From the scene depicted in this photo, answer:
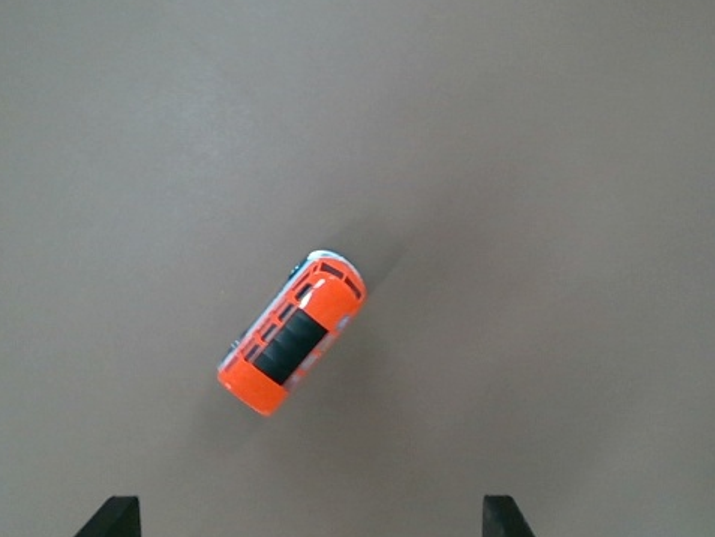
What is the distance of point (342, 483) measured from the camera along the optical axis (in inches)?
18.39

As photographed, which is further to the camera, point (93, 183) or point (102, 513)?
point (93, 183)

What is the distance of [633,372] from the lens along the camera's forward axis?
1.604ft

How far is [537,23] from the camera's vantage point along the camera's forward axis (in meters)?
0.439

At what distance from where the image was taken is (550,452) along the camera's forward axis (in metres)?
0.489

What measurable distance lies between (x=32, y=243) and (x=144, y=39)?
16.4 cm

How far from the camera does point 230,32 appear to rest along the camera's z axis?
16.11 inches

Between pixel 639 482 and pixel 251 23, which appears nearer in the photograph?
pixel 251 23

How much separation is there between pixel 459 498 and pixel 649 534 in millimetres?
185

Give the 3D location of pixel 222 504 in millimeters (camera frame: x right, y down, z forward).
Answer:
(-108, 189, 455)

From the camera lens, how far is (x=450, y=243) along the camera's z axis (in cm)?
45.3

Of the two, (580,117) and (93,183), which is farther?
(580,117)

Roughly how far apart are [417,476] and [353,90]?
309 millimetres

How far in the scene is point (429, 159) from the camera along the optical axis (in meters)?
0.442

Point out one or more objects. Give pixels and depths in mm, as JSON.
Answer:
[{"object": "bus", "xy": [293, 333], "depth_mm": 393}]

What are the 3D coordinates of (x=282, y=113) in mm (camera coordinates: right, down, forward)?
(-54, -112, 422)

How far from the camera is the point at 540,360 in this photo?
476mm

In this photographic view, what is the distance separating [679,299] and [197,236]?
0.395 metres
